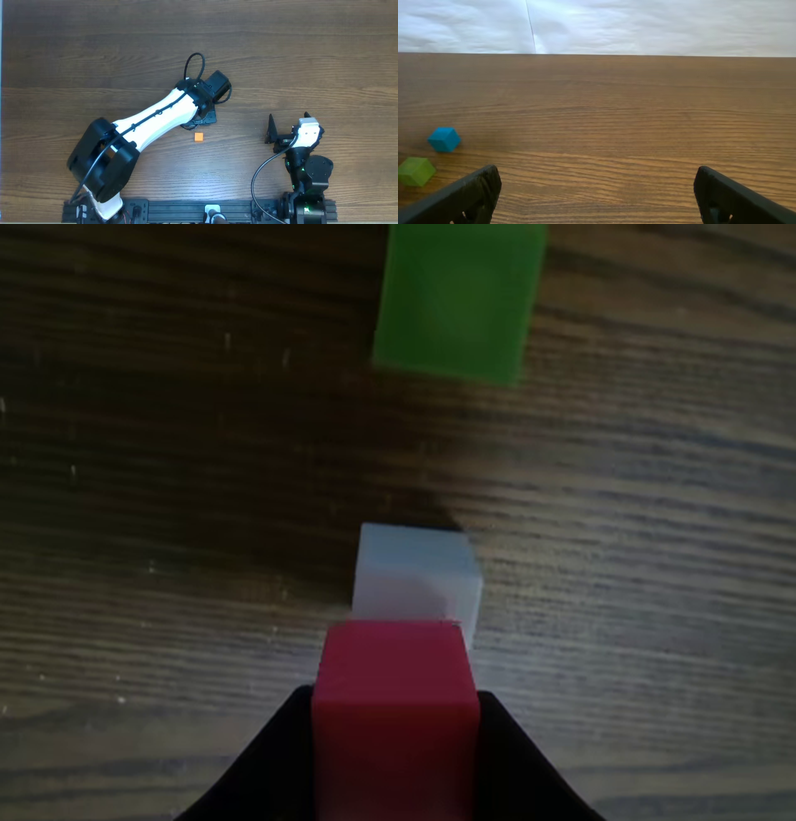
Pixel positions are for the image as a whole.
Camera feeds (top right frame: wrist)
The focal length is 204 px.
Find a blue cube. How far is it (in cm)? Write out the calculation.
Pixel: (444, 139)
Endpoints: (435, 130), (454, 149)
Size in the image = √((454 − 435)² + (149 − 130)²) = 27 px
Real size ≈ 4.1 cm
Distance from the camera = focal length × real size / size in the image = 204 × 4.1 / 27 = 31.0 cm
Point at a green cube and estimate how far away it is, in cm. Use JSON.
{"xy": [415, 171], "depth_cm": 25.0}
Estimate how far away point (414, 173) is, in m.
0.249
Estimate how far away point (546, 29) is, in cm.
56.8
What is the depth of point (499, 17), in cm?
55.9
